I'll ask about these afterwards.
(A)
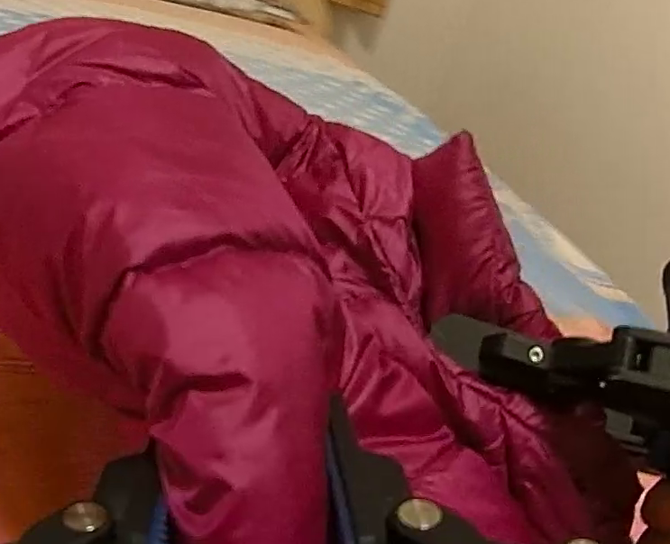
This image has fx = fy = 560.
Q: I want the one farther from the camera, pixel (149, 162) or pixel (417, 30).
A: pixel (417, 30)
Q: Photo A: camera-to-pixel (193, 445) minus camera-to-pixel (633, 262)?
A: roughly -54.1 inches
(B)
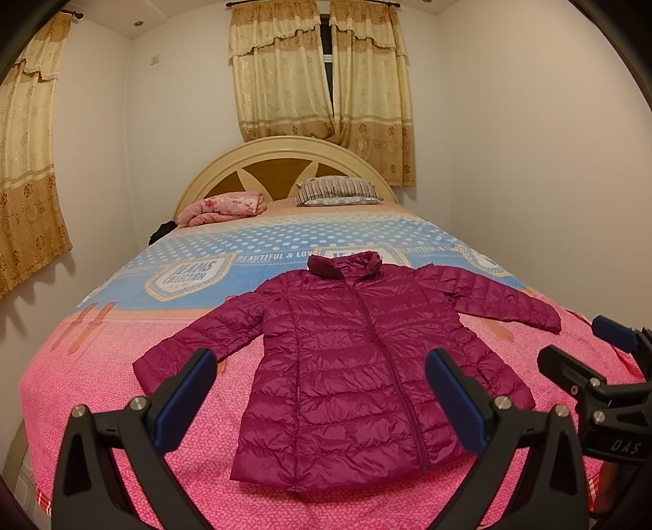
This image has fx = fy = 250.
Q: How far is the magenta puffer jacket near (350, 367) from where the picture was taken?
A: roughly 14.8 inches
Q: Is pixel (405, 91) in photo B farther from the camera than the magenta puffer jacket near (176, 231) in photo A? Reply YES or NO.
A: YES
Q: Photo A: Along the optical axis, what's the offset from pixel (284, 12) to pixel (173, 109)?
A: roughly -52.8 inches
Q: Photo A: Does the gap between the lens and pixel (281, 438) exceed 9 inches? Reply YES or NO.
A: NO
